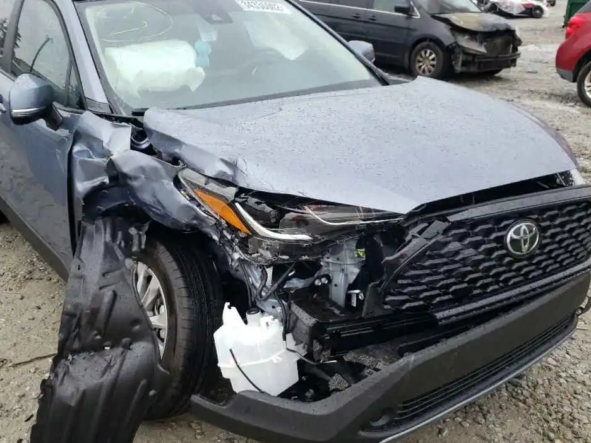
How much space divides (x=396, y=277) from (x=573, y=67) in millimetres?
8054

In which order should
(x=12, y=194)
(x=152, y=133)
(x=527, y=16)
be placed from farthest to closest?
(x=527, y=16) → (x=12, y=194) → (x=152, y=133)

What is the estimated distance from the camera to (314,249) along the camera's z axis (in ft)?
6.80

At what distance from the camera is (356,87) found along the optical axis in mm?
3309

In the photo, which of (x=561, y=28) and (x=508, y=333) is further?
(x=561, y=28)

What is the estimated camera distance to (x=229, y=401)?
81.8 inches

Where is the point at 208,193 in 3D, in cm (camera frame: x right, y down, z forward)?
(-30, -10, 218)

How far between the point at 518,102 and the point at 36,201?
25.4ft

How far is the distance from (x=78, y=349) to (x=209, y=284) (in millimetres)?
549

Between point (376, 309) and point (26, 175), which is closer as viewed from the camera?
point (376, 309)

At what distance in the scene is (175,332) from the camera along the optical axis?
235 centimetres

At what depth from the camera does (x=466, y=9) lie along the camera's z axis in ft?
37.2

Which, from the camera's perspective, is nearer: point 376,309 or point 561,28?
point 376,309

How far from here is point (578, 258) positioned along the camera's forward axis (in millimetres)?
2501

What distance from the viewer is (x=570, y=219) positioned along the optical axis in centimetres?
240

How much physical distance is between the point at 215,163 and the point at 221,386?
80 centimetres

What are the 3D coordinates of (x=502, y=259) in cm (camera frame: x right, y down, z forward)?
(69, 13, 219)

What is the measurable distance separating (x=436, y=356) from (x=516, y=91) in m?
9.22

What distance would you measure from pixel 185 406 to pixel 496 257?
1.29m

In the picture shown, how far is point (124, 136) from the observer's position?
2522 mm

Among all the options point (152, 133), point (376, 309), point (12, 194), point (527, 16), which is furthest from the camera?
point (527, 16)

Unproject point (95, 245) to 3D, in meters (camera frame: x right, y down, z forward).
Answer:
(-0.79, 0.09, 2.51)

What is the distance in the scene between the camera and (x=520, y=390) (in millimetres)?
2992
